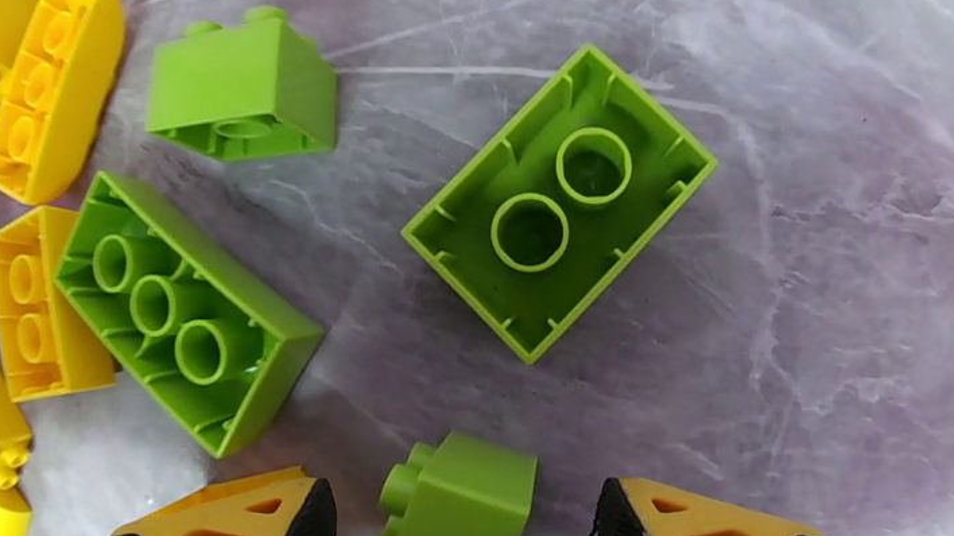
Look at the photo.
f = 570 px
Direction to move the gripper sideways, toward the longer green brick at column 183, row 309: left.
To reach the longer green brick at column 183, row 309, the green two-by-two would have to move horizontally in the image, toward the left.
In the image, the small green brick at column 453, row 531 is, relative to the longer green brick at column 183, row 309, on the right.
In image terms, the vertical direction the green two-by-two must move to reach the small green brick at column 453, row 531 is down.
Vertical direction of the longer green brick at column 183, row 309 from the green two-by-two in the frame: down
